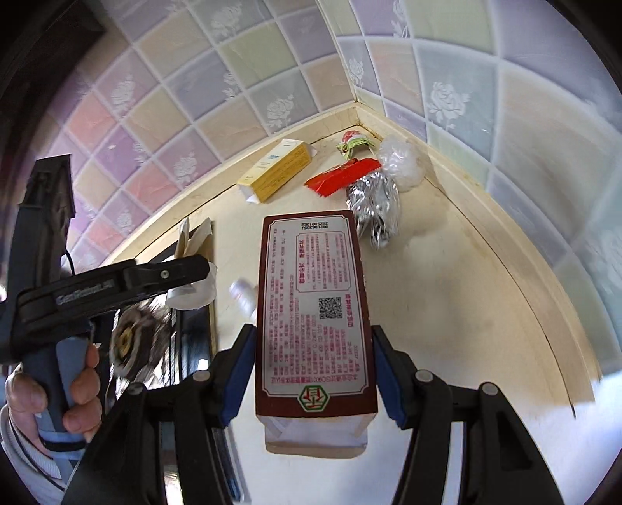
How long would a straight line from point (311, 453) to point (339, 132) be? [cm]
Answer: 43.7
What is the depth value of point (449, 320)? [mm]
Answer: 175
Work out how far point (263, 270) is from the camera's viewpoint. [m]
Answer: 0.126
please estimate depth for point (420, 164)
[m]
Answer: 0.235
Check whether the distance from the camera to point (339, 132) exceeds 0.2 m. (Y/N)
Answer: Y
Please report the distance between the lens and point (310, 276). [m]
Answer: 0.122
